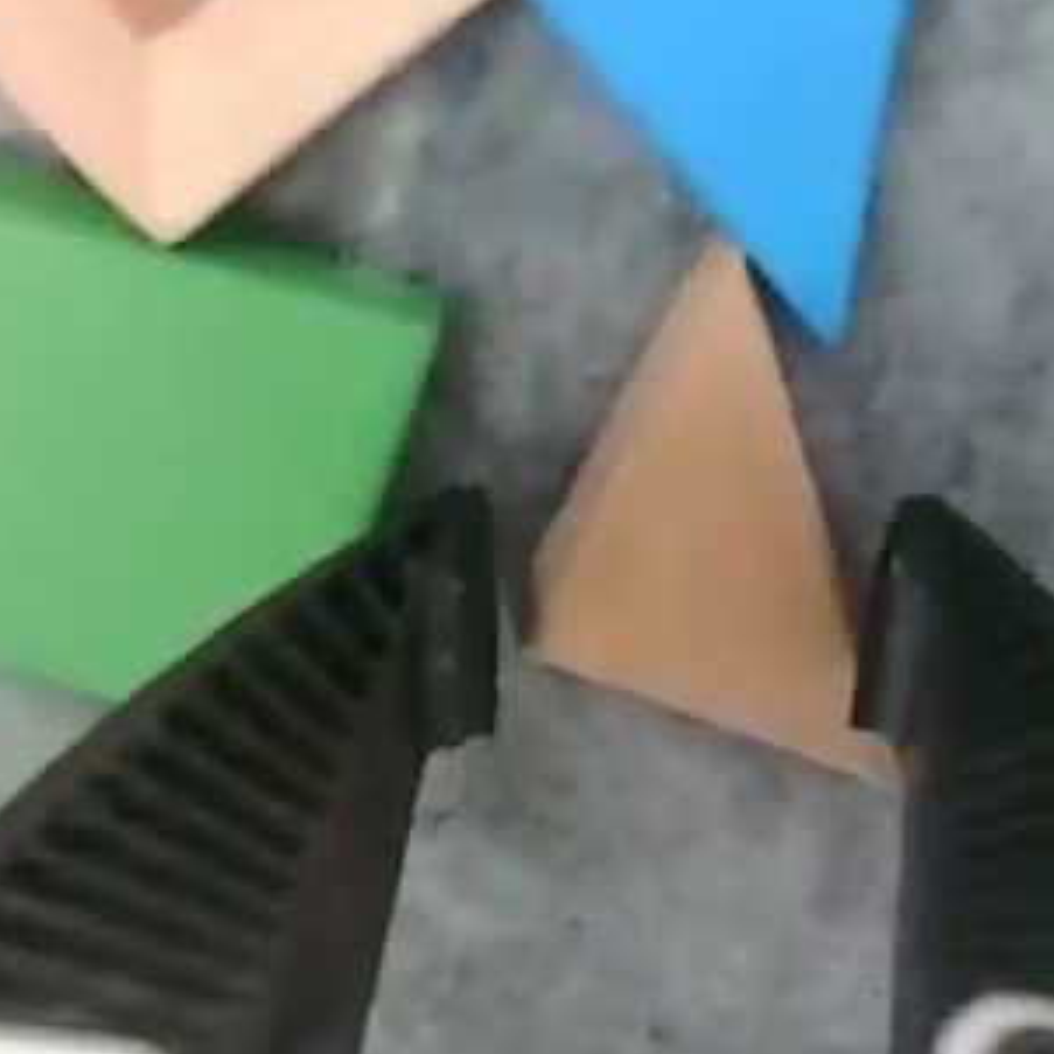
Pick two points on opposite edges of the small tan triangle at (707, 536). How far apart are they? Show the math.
Real span ≈ 2.4 cm
Edge pixels: (530, 586), (820, 506)
Apparent span = √((820 − 530)² + (586 − 506)²) = 301 px
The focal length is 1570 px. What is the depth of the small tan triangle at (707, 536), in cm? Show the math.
Distance from the camera = focal length × real span ÷ apparent span = 1570 × 2.4 ÷ 301 = 12.5 cm
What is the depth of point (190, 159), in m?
0.105
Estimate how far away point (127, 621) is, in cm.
11.7
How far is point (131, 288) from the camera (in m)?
0.109
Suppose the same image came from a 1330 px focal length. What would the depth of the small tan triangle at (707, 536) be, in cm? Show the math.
Distance from the camera = focal length × real span ÷ apparent span = 1330 × 2.4 ÷ 301 = 10.6 cm
